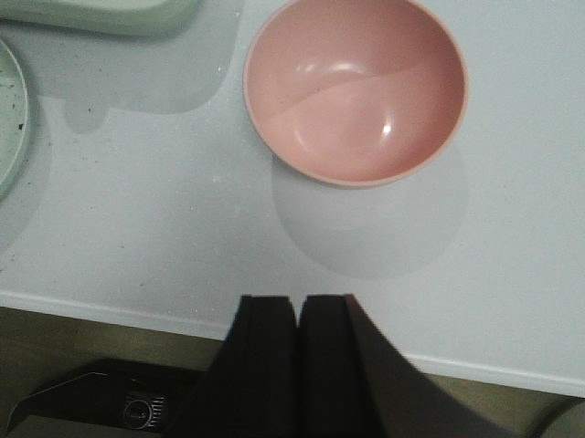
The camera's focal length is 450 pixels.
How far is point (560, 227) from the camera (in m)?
0.311
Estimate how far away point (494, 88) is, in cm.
33.6
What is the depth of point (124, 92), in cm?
33.4
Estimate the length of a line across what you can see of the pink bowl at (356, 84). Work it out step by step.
True span ≈ 13.3 cm
Opposite edges: (245, 93), (466, 93)
Span in the image = 466 - 245 = 221 px
